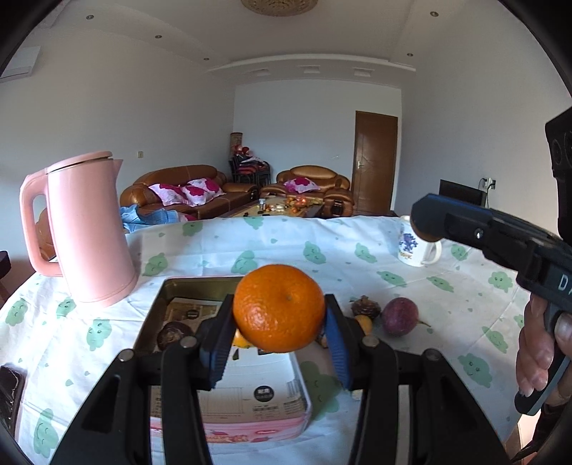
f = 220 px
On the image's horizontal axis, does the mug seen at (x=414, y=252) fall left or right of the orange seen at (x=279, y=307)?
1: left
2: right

2

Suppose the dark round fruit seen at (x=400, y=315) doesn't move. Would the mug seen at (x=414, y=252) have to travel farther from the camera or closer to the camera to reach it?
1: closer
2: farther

1

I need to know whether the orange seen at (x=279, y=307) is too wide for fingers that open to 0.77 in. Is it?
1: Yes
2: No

1

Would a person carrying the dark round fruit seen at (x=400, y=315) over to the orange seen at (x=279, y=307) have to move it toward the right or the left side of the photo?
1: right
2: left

2

